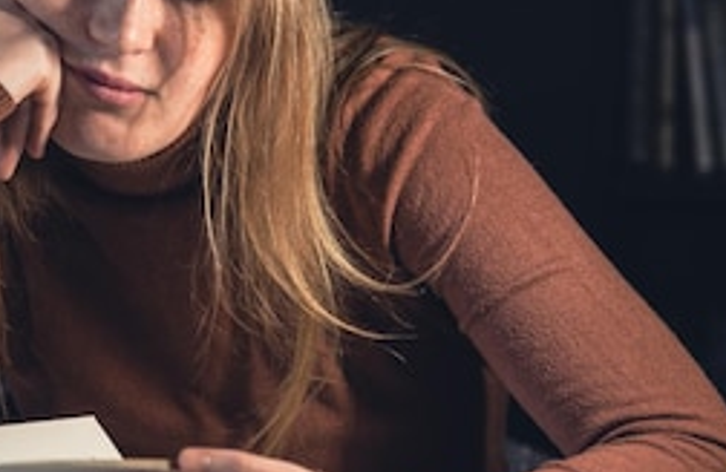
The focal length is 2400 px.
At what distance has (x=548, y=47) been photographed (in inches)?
122

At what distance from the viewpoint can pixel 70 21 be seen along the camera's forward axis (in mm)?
1671

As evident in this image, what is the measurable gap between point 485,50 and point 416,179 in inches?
55.4

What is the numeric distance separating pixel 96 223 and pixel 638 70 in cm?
125

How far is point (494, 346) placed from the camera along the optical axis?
1.64 meters

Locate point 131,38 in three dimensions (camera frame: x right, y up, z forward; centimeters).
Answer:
(-16, 14, 164)

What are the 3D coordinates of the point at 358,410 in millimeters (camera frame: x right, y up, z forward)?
(-3, -131, 1814)

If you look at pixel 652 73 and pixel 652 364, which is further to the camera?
pixel 652 73

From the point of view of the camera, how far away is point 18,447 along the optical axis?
141 centimetres

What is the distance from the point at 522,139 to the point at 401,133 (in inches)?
53.4

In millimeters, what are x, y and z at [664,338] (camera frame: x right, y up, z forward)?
(203, -69, 1644)

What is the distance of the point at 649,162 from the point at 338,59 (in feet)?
3.99

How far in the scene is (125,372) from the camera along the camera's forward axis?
6.08 ft

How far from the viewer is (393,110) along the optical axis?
5.83 ft

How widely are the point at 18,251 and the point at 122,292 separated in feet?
0.30

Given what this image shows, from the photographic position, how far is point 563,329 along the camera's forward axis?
1617 mm

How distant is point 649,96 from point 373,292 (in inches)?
49.1

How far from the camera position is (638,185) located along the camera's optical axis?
2.97 m

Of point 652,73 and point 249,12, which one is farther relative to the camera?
point 652,73

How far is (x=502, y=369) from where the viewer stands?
64.7 inches
